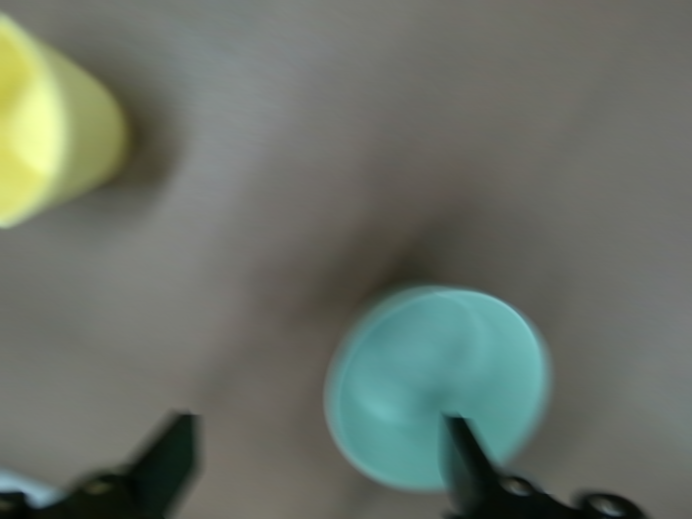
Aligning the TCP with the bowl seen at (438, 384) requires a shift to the right.
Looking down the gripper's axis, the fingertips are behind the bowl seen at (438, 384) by 9 cm.
